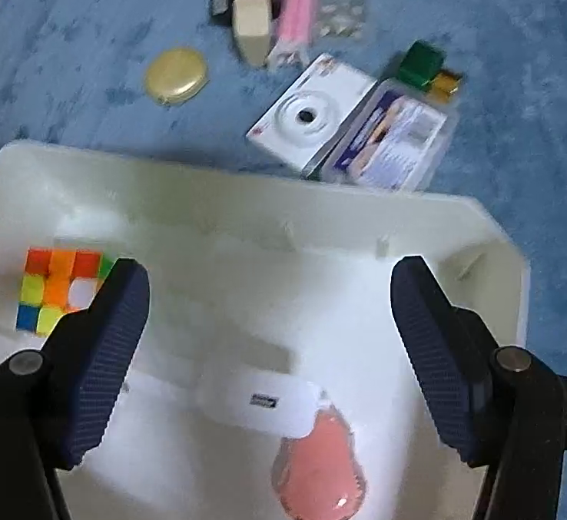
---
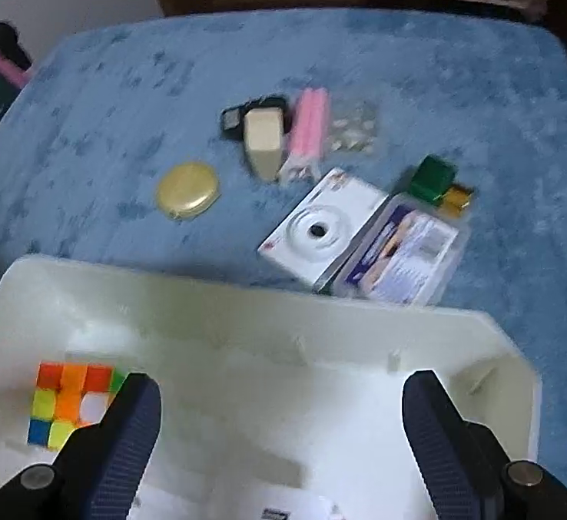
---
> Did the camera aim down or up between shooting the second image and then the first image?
Down
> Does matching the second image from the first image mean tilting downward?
No
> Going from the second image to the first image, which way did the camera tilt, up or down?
Down
